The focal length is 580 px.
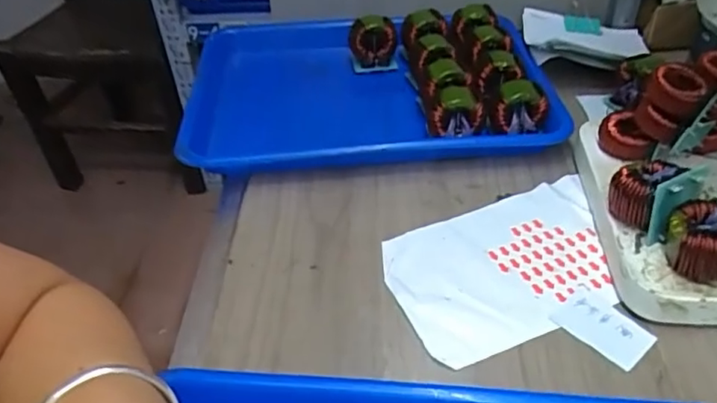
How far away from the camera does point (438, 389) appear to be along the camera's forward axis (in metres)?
0.300

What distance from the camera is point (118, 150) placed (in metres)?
1.696

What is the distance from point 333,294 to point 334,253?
0.042 meters

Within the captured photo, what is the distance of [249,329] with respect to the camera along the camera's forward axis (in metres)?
0.374

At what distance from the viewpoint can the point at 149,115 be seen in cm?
158.0

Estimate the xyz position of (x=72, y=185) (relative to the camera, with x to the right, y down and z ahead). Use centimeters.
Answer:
(-82.6, -4.4, 171.6)

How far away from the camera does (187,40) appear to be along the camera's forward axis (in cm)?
139.1

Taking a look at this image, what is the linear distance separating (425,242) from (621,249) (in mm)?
134

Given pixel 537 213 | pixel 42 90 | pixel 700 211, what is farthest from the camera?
pixel 42 90

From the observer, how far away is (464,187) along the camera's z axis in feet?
1.557

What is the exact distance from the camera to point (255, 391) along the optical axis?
0.310 m

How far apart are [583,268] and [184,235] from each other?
1.562m

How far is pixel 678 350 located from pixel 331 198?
269 millimetres

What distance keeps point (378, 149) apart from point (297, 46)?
0.225m

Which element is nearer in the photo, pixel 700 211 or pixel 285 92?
pixel 700 211

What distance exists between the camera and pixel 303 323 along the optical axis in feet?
1.234

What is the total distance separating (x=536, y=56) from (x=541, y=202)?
0.188 m

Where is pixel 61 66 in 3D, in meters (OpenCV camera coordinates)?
(-0.744, -0.335, 1.504)

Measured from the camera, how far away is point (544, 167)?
0.482 m

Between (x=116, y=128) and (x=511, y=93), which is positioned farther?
(x=116, y=128)

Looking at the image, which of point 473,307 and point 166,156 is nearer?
point 473,307

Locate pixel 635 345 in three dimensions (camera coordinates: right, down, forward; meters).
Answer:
(0.171, 0.089, 0.350)

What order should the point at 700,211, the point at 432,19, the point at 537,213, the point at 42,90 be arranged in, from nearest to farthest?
the point at 700,211, the point at 537,213, the point at 432,19, the point at 42,90
